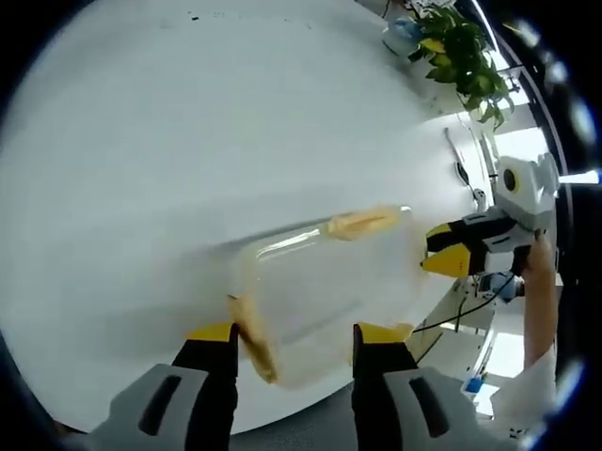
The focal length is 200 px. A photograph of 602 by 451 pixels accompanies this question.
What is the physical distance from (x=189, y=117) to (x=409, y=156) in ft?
1.119

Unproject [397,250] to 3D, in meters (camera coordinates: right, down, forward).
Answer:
(0.144, 0.025, 0.261)

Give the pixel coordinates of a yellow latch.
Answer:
(362, 222)

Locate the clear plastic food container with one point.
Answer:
[325,295]

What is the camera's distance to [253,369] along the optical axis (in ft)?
0.530

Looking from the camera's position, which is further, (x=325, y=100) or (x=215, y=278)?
(x=325, y=100)

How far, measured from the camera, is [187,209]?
0.478ft

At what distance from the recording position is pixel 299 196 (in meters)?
0.193

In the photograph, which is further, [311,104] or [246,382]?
[311,104]

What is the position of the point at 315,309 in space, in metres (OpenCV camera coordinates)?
(0.019, 0.080, 0.196)

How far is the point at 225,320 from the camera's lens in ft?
0.505

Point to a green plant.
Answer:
(457, 52)

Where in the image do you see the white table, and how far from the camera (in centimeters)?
(169, 141), 13.7 centimeters

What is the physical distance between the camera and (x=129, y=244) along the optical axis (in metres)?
0.120

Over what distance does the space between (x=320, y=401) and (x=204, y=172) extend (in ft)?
1.040

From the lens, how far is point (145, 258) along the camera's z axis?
12.7 centimetres

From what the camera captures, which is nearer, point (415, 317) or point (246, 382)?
point (246, 382)

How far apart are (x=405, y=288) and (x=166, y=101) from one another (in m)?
0.398

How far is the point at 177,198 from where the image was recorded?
0.142 metres

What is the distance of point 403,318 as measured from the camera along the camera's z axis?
271 mm

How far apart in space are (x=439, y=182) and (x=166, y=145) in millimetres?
494
